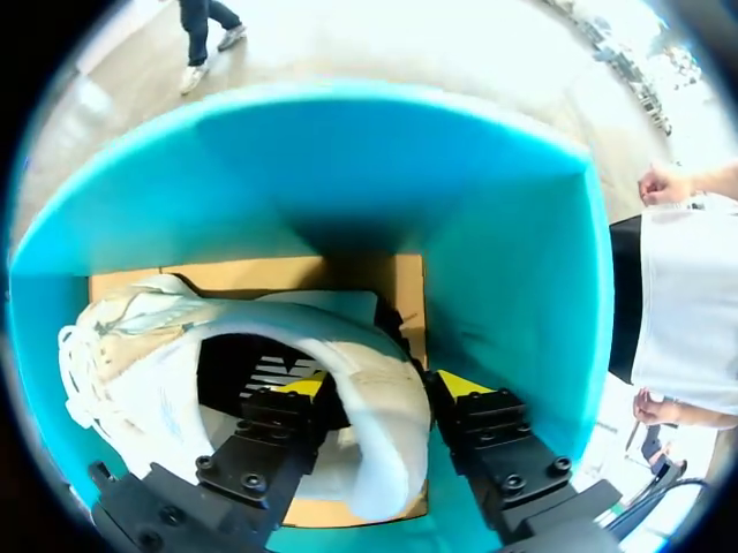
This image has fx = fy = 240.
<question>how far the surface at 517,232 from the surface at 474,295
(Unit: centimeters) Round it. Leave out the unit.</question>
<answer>4</answer>
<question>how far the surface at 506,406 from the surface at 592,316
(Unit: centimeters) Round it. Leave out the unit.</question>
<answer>4</answer>
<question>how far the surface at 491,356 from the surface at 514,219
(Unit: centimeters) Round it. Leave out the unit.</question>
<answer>6</answer>
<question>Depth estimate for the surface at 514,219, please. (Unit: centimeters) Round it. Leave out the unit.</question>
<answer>7</answer>
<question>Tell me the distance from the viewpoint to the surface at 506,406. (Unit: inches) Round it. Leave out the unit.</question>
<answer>3</answer>
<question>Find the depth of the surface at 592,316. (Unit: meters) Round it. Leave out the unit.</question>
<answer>0.04</answer>
